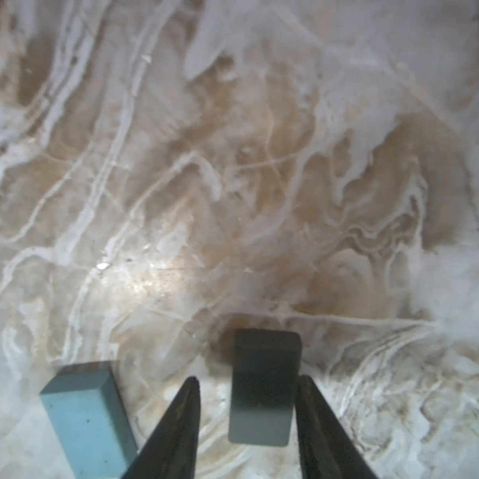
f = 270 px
Input: If you number the objects in this photo along a horizontal line so that the dark grey rectangular rubber block near (272, 411) gets a smaller number than the blue-grey eraser near (80, 396), do you start counting from the right or left?
Output: right
Input: Moving the center of a region of interest from the blue-grey eraser near (80, 396) over to the dark grey rectangular rubber block near (272, 411), is the horizontal move to the left or right?
Output: right
